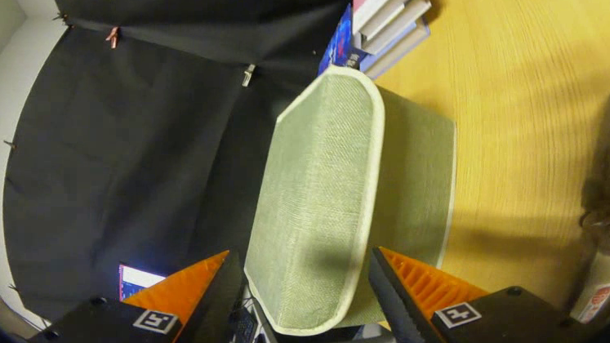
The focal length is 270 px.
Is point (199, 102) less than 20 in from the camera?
No
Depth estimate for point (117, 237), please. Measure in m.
0.869 m
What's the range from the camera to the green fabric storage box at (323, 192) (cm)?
21.4 cm
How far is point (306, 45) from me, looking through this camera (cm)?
98.4 cm
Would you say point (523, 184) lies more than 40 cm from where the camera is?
No
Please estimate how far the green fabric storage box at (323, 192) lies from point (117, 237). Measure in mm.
1060 mm
